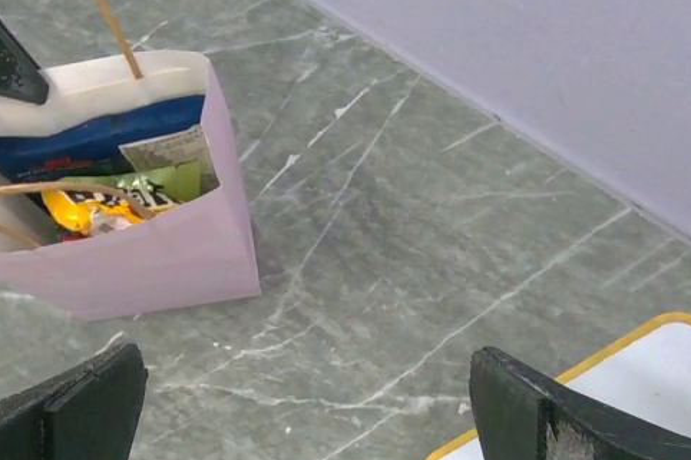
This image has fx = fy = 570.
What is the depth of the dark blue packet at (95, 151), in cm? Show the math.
Actual size ≈ 3.3 cm
Edge pixels: (89, 120), (100, 175)
Size in pixels = √((100 - 89)² + (175 - 120)²) = 56 px
Depth = focal length · actual size / size in pixels = 570 · 3.3 / 56 = 33.6 cm
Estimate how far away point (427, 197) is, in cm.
52.4
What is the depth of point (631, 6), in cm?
39.6
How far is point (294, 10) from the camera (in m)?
0.609
